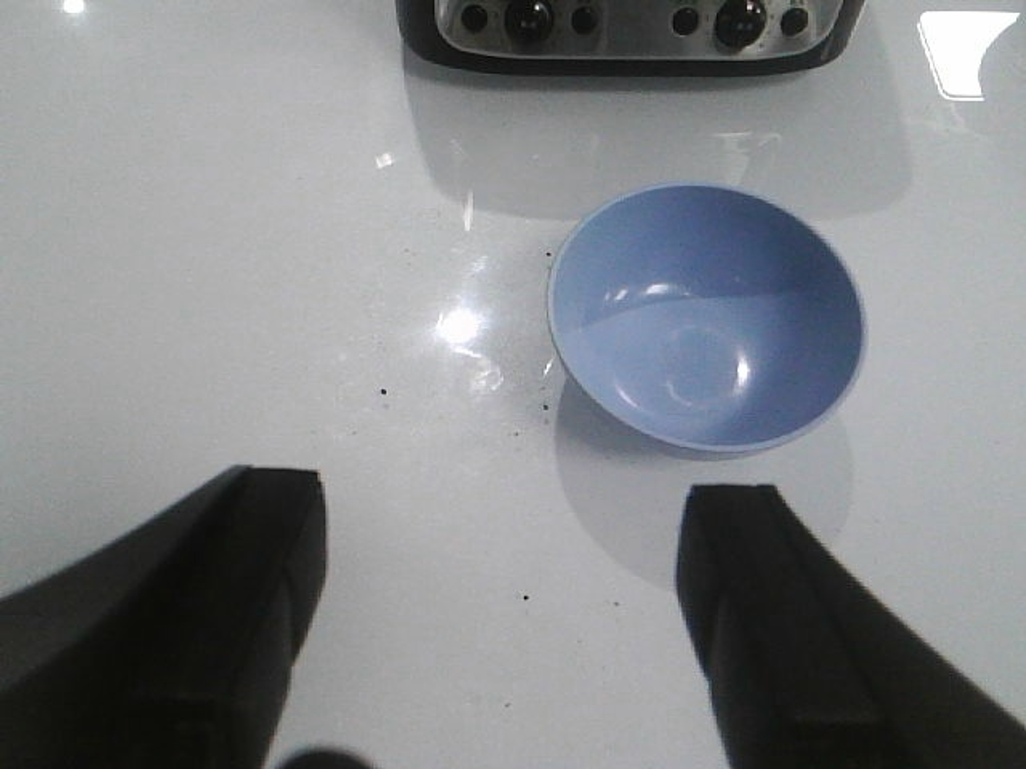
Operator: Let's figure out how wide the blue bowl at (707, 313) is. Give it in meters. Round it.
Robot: About 0.13 m.
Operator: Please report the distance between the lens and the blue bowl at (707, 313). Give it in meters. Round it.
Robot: About 0.40 m.
